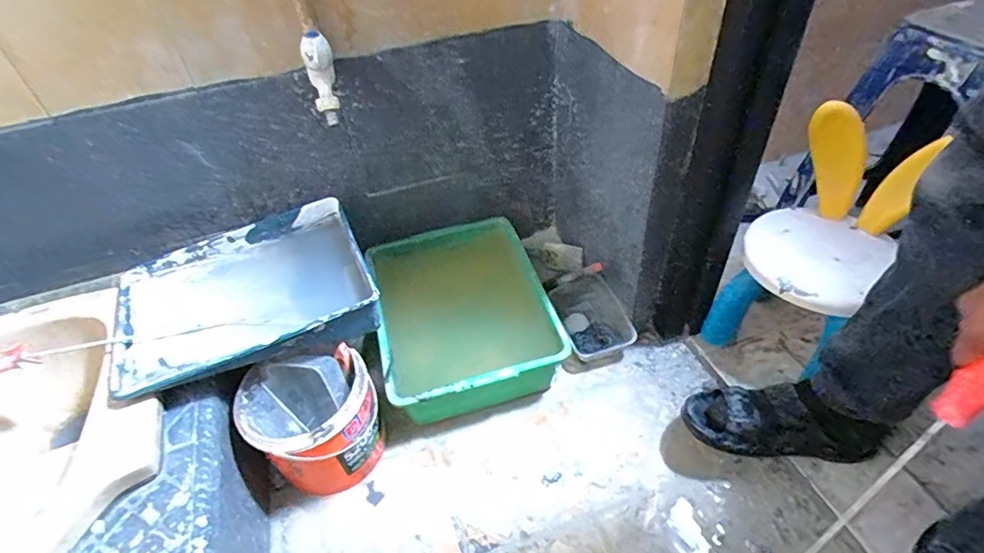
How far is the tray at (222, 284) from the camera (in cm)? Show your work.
Edge pixels: (111, 347), (370, 275)
Physical size: about 42.4 cm
Size in the image = sqrt((370 - 111)^2 + (347 - 275)^2) = 269 px
Focal length: about 510 px
Depth = focal length * physical size / size in the image = 510 * 42.4 / 269 = 80.4 cm
